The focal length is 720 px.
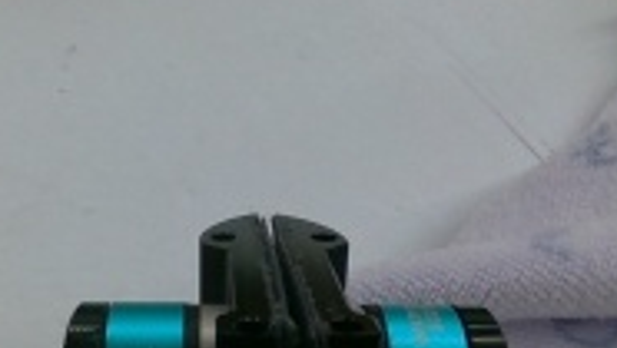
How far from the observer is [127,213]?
0.17 metres

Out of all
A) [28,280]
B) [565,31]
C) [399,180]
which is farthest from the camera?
[565,31]

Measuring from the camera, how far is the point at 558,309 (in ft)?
0.52

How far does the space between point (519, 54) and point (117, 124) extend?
12.7 cm

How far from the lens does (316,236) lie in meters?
0.11

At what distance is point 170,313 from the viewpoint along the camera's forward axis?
87 millimetres

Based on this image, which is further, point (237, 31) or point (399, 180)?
point (237, 31)

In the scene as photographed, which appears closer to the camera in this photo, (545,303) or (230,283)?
(230,283)

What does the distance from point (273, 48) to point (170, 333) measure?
14.7cm

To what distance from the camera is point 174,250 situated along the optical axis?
164mm

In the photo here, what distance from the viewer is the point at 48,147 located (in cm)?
17.7

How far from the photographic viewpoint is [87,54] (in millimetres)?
204

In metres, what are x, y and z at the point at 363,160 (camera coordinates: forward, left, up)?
(0.195, -0.014, 0.003)

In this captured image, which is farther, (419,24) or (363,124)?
(419,24)

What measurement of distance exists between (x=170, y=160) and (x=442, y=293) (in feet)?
0.25

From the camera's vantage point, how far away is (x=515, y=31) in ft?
0.81

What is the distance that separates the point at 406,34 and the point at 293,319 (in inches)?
6.43

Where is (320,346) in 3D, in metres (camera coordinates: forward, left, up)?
(0.080, -0.001, -0.019)

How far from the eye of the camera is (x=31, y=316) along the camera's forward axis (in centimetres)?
14.5

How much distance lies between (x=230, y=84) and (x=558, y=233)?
0.308 feet

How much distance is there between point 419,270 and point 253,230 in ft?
0.16

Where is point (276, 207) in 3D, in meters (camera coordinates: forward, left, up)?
(0.179, 0.008, -0.008)

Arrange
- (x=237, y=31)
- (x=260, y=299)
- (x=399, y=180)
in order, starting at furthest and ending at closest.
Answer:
1. (x=237, y=31)
2. (x=399, y=180)
3. (x=260, y=299)
